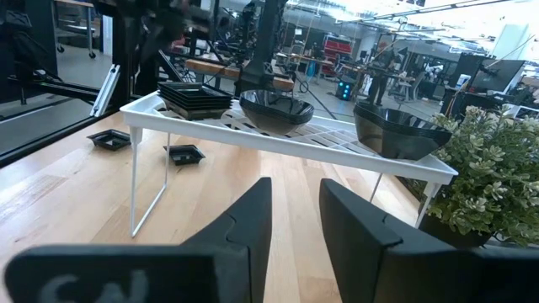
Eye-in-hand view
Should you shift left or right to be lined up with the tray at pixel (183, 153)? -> left
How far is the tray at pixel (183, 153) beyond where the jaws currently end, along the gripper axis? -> ~15.1 in
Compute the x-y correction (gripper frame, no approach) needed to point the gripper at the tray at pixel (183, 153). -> 6.8 in to the left, then 5.0 in down
